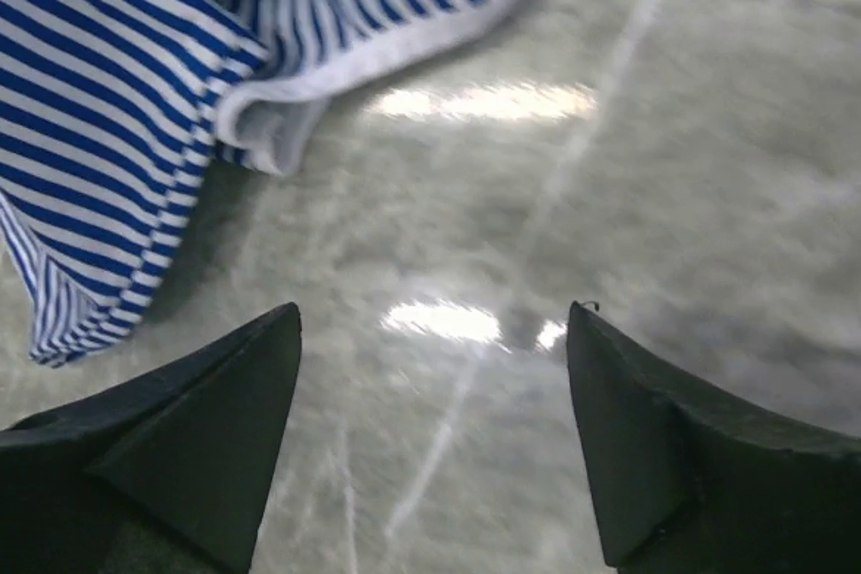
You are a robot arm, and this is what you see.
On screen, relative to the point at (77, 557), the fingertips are higher.
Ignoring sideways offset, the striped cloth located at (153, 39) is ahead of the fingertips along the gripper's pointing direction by 3.9 inches.
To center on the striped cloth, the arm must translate left.
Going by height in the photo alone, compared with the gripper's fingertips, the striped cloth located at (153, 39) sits higher.
